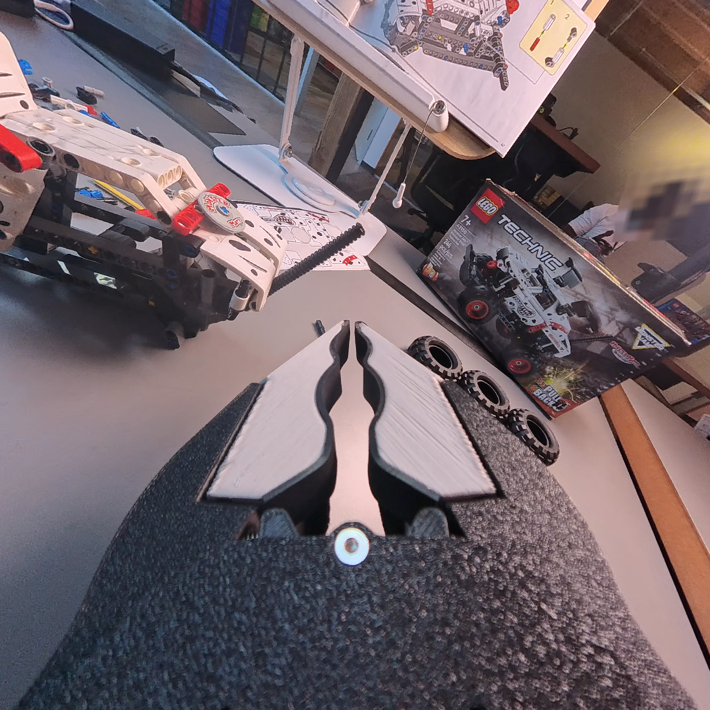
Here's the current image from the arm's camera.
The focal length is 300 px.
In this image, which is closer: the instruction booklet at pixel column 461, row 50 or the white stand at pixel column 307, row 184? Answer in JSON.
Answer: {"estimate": "instruction booklet"}
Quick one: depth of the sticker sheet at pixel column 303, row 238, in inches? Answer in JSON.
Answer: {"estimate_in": 13.1}
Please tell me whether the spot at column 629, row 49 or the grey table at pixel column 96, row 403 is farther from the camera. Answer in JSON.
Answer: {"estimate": "spot at column 629, row 49"}
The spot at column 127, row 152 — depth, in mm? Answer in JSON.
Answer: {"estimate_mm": 133}
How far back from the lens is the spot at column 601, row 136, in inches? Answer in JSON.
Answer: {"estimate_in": 105.5}
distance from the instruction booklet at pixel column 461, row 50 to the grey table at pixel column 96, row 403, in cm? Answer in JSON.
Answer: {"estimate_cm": 40.7}
